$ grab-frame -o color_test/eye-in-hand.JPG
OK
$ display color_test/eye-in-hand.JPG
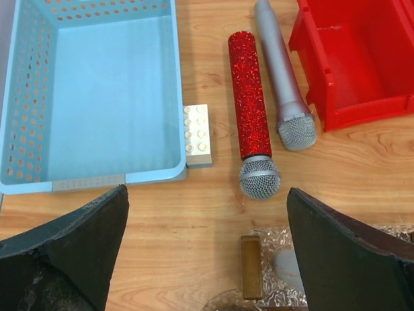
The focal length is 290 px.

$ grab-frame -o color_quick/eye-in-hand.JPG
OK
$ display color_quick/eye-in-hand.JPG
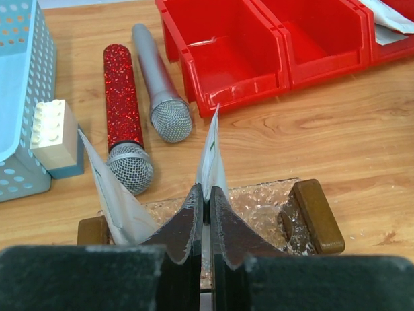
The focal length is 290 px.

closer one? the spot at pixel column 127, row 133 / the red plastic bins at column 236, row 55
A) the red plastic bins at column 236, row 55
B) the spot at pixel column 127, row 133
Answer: B) the spot at pixel column 127, row 133
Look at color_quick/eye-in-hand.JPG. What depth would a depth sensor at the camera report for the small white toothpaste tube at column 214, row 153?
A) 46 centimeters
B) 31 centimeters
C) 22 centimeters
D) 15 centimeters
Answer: D) 15 centimeters
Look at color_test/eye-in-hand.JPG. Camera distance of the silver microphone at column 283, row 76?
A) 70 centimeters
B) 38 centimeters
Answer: B) 38 centimeters
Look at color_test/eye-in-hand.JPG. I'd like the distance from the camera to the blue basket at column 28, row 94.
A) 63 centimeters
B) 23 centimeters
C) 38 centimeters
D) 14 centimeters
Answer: C) 38 centimeters
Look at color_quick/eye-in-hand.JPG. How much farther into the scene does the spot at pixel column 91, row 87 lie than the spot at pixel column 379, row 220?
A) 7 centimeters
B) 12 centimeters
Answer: B) 12 centimeters
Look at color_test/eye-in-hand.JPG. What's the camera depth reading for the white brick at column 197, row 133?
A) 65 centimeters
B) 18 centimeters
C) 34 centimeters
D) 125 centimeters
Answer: C) 34 centimeters
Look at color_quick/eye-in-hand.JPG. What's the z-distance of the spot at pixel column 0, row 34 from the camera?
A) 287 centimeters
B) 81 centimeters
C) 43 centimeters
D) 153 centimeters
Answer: C) 43 centimeters
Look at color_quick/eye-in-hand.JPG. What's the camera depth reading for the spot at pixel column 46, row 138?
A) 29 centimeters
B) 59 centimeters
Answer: A) 29 centimeters
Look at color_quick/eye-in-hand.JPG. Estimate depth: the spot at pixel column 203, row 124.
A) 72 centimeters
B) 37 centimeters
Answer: B) 37 centimeters
